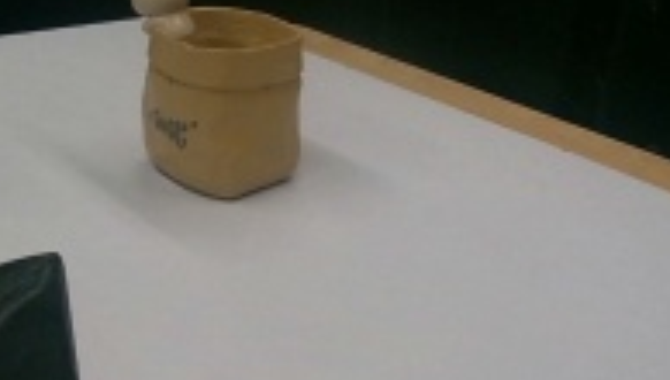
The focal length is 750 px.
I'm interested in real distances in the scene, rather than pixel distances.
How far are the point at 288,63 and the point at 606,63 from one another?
1376 mm

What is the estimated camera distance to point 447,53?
5.268 feet

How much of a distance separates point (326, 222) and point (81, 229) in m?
0.113

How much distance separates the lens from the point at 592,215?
1.286 feet

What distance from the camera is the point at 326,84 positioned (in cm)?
55.6

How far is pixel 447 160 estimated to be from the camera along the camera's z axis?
44.5 centimetres

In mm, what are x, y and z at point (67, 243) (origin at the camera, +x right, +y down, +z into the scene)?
(-116, 24, 331)

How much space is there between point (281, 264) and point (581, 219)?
165mm

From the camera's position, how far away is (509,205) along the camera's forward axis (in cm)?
39.7

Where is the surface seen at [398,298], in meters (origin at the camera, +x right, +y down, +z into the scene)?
(0.027, 0.045, 0.310)

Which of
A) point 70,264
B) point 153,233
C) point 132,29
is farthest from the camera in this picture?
point 132,29

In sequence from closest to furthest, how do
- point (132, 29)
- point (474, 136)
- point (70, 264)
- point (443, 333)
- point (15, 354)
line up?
point (15, 354)
point (443, 333)
point (70, 264)
point (474, 136)
point (132, 29)

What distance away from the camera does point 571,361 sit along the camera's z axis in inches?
11.01

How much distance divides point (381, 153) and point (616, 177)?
0.139m

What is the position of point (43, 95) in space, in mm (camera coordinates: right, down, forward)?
(-187, -61, 492)

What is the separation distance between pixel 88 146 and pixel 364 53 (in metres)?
0.347

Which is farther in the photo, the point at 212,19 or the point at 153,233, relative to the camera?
the point at 212,19

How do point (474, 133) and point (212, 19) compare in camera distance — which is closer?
point (212, 19)

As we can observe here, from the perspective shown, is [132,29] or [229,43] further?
[132,29]

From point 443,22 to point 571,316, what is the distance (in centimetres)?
134.4

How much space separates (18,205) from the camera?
0.359 metres

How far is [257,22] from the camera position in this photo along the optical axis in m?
0.405

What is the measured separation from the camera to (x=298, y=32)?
1.236 ft
